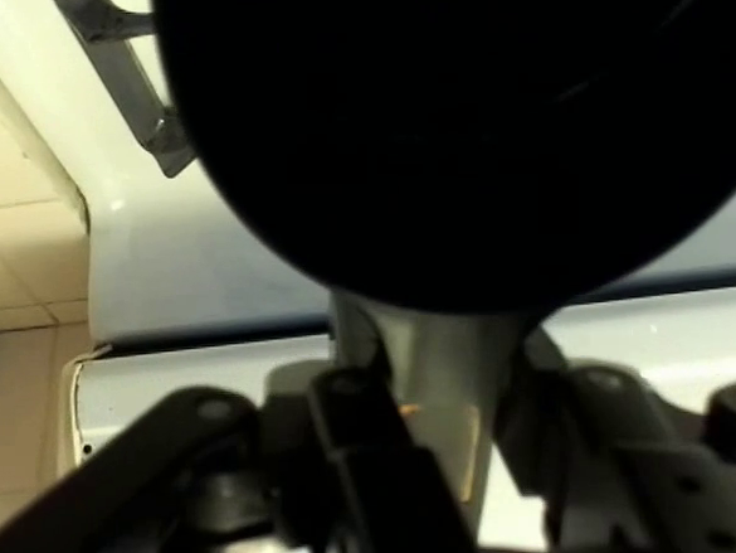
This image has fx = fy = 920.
From the lens, the point at (68, 153) is about 475 mm away.
In camera coordinates, the point at (125, 440) has a depth of 113 mm.
Between the point at (24, 15) and the point at (6, 234), the one that lies farther from the camera is the point at (6, 234).
